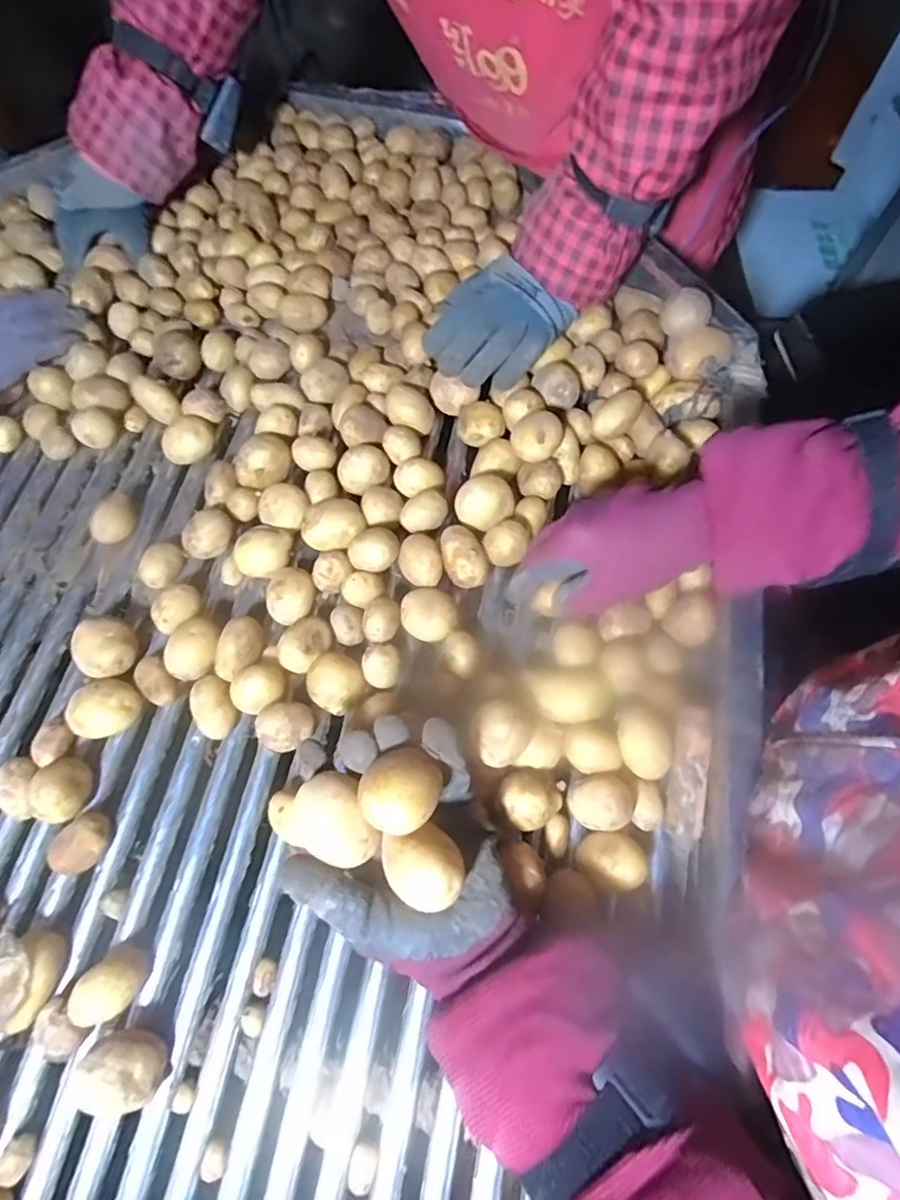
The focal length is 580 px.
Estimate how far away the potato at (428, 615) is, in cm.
48.6
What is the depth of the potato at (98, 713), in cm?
46.1
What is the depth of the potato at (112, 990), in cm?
38.8
